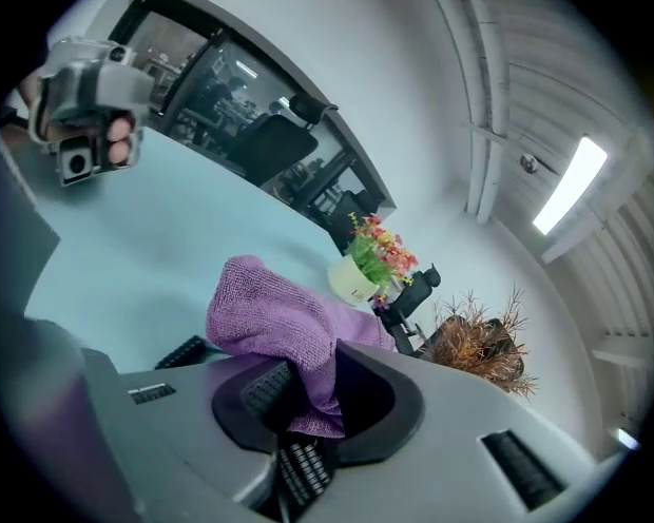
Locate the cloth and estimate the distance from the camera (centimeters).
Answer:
[284, 323], 7.3 centimeters

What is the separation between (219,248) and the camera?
19.9 cm

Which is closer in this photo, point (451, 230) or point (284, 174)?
point (284, 174)

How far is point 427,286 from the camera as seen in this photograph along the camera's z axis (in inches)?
67.20

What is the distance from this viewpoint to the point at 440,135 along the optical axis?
1.633m

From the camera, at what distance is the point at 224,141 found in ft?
3.499

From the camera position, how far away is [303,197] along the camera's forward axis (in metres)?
1.872

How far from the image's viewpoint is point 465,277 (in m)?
2.104

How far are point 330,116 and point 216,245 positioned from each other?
1.771m

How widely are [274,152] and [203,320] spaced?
86.1 centimetres

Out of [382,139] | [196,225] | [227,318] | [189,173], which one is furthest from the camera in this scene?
[382,139]

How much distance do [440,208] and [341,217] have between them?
7.180 feet

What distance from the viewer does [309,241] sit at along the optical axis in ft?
1.505

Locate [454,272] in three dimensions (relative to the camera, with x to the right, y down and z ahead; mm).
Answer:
(2099, 180, 2241)

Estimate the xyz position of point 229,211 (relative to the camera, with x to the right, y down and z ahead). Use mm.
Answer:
(-185, -96, 267)

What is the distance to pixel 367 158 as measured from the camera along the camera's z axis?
159.6 cm

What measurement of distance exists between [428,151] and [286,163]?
2245mm
